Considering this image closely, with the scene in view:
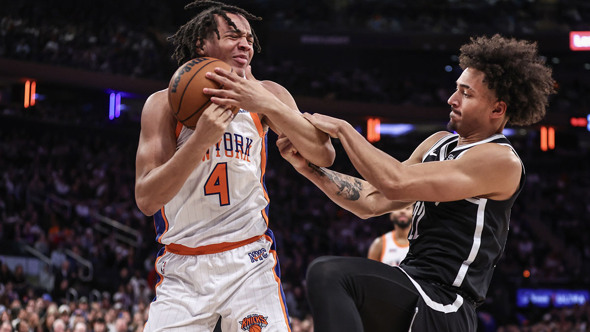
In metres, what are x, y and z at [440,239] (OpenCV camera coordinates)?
(0.71, 0.36, 2.97)

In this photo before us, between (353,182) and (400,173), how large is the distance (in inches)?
29.9

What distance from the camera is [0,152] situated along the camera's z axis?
53.2ft

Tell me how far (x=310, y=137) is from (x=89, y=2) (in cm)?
1949

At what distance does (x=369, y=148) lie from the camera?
3.00m

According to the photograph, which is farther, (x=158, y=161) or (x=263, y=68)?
(x=263, y=68)

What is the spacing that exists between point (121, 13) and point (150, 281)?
496 inches

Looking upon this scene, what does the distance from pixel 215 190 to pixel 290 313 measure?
396 inches

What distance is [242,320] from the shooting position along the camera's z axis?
306 cm

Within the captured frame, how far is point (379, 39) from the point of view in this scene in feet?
70.0

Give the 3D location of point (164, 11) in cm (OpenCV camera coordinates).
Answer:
(-473, -561, 2203)

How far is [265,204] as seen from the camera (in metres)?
3.40

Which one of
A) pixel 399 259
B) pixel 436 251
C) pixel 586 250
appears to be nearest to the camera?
pixel 436 251

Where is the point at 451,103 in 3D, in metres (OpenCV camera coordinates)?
(0.83, -0.33, 3.20)

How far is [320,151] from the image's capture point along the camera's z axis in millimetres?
3350

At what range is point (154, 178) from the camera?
298cm

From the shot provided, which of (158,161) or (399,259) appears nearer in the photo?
(158,161)

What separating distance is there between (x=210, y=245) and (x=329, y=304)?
3.00 ft

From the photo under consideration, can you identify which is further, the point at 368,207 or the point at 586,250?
the point at 586,250

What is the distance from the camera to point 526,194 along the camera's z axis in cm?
2072

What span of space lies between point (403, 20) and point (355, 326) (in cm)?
2063

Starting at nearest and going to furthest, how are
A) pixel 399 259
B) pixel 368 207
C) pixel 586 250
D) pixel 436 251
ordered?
pixel 436 251 < pixel 368 207 < pixel 399 259 < pixel 586 250

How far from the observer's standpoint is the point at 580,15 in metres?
21.0
